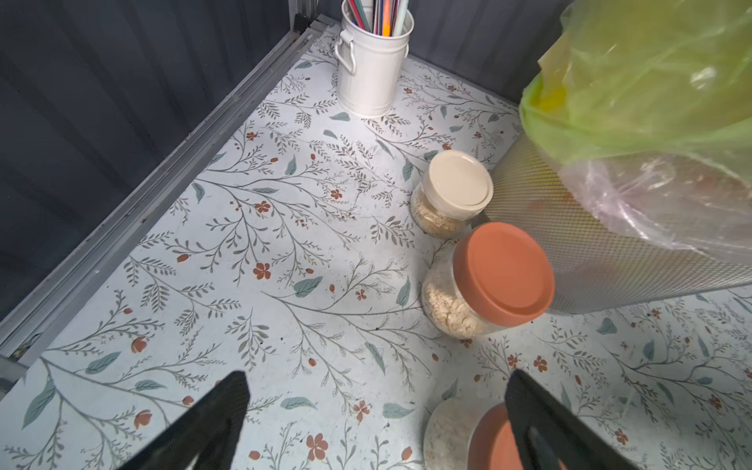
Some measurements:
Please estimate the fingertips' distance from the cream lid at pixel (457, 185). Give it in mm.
About 242 mm straight-line.
